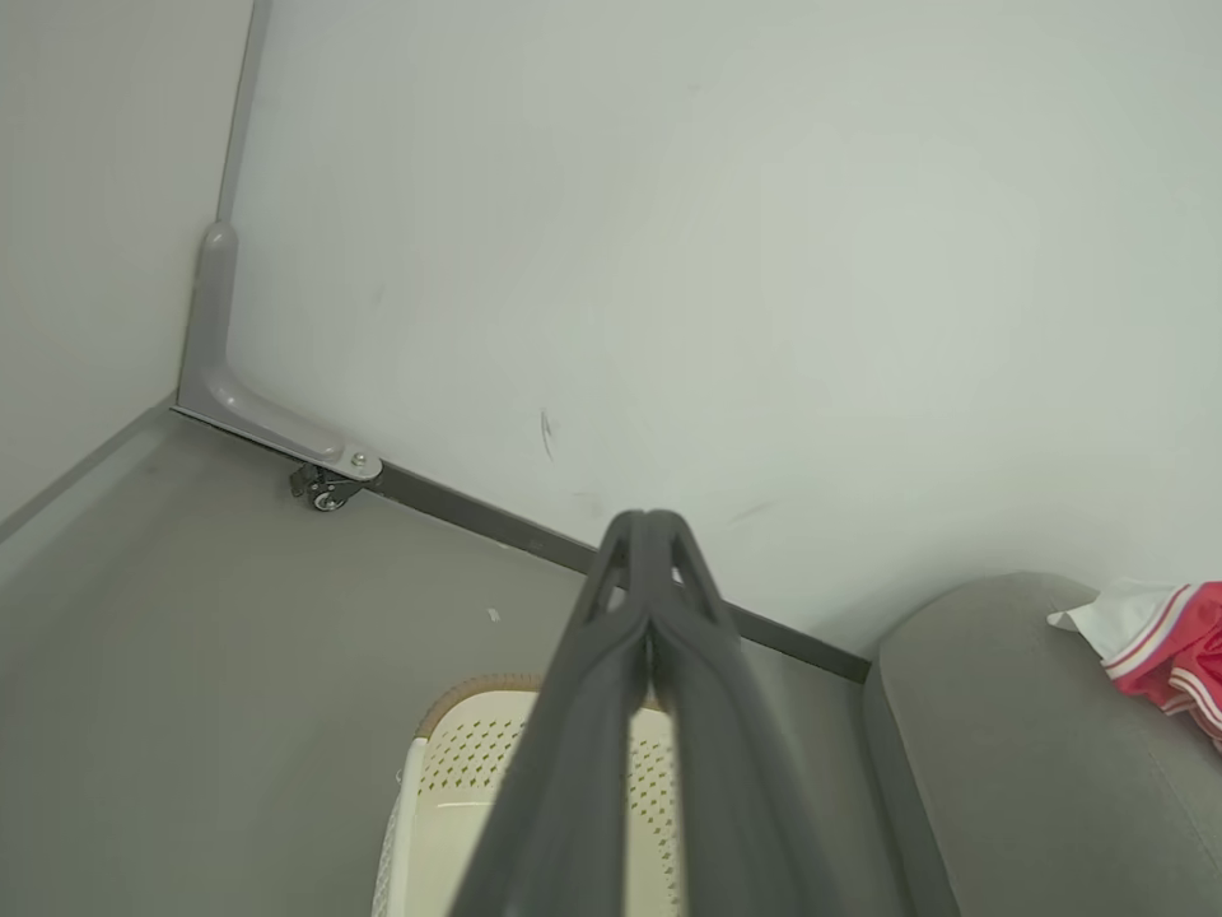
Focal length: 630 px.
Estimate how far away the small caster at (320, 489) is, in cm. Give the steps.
Real span: about 6.1 cm
Opposite edges: (289, 478), (348, 499)
Span in pixels = sqrt((348 - 289)^2 + (499 - 478)^2) = 63 px
Distance from the camera = focal length * real span / span in pixels = 630 * 6.1 / 63 = 61.0 cm
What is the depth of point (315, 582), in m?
0.578
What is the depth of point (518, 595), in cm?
69.1
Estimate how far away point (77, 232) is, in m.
0.354
